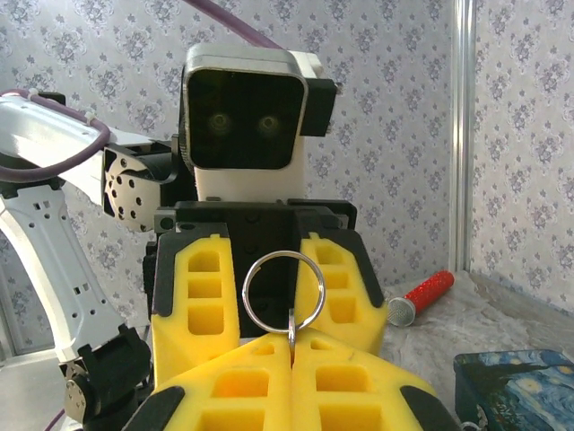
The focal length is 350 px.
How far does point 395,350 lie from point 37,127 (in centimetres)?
56.4

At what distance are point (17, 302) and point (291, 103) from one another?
756mm

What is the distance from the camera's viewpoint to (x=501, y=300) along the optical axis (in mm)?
699

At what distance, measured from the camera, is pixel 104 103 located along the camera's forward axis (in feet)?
2.106

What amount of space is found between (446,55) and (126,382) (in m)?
0.878

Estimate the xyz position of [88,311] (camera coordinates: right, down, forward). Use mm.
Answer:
(-229, 110, 397)

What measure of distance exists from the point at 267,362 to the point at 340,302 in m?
0.037

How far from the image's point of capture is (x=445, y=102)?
81.6cm

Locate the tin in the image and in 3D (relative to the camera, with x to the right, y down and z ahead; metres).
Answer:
(521,386), at (0.250, 0.184, 0.373)

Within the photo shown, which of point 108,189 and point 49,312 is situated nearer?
point 108,189

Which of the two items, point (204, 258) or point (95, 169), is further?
point (95, 169)

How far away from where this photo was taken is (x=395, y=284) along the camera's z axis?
2.822ft

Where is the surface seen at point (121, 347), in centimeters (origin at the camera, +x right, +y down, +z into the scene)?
(-20.4, 16.2, 42.3)

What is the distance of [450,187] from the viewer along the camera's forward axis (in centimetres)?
85.7

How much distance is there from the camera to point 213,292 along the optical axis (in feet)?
0.352

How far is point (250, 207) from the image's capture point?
141mm

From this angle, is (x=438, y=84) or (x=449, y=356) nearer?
(x=449, y=356)

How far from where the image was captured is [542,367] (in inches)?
15.67
